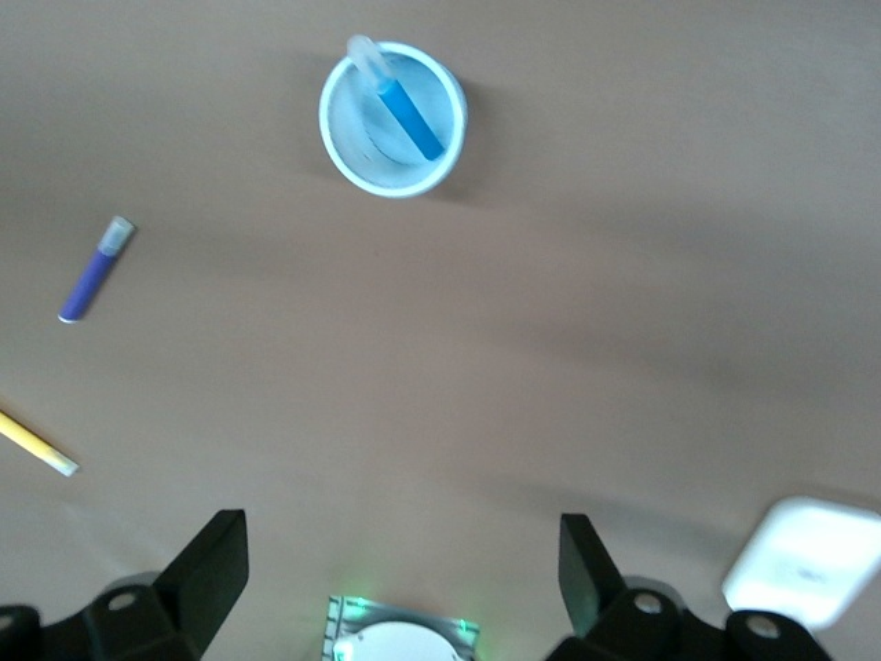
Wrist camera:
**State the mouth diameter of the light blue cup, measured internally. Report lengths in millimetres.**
83 mm

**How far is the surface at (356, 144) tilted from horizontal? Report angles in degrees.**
88°

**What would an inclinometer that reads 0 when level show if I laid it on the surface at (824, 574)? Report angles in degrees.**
1°

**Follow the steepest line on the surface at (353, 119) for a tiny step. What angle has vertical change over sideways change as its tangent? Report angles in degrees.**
87°

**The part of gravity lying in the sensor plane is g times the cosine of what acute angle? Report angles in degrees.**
64°

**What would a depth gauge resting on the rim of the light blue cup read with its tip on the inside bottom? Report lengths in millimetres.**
88 mm

